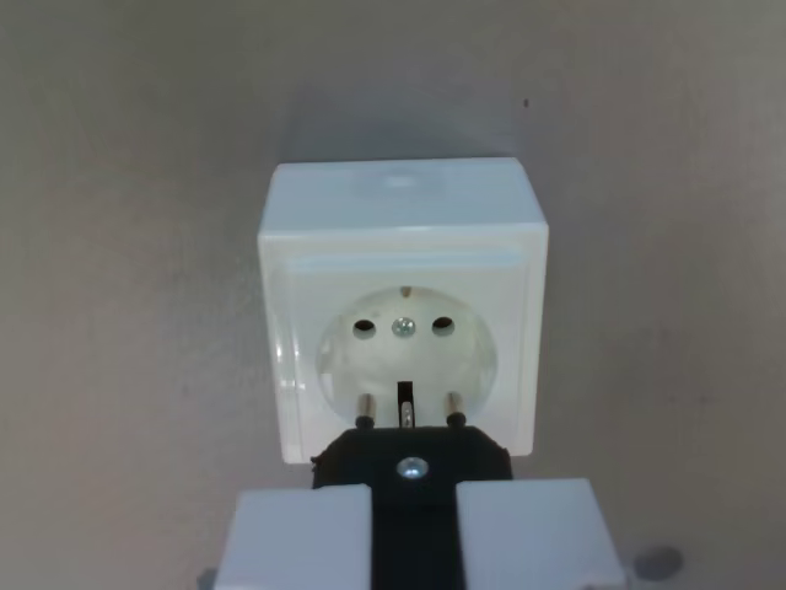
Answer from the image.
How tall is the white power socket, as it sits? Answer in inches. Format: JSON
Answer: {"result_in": 2.0}
